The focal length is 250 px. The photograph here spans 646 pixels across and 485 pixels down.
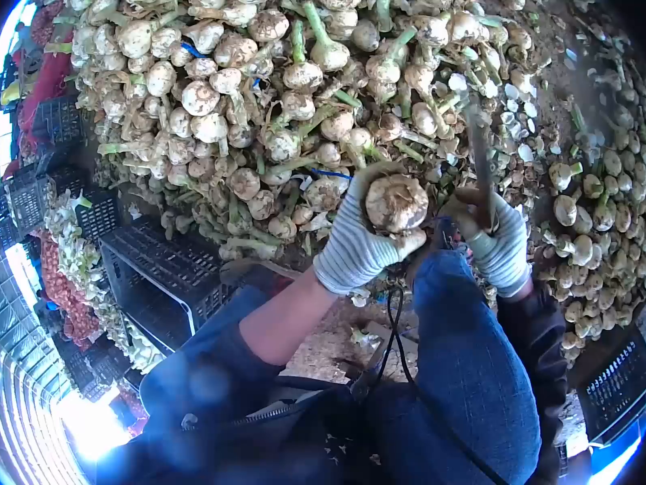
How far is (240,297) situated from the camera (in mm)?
533

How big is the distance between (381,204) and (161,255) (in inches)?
24.17

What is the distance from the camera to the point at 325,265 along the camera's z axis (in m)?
0.258

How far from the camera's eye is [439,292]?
0.331m

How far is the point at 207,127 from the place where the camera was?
29.3 cm

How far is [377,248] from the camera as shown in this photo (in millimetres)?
225

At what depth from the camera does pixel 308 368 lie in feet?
2.585

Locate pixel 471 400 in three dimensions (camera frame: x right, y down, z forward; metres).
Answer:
(0.128, 0.132, 0.150)

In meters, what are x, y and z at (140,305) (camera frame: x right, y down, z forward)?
(-0.650, 0.221, 0.689)

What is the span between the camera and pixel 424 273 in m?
0.393

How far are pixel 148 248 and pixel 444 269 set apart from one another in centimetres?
73.1

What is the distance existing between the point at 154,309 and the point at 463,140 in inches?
39.20

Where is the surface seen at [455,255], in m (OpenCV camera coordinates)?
(0.224, 0.021, 0.377)

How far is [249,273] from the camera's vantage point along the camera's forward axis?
0.555 metres

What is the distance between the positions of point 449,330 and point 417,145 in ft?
1.078

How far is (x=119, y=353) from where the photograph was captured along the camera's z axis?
1615 mm
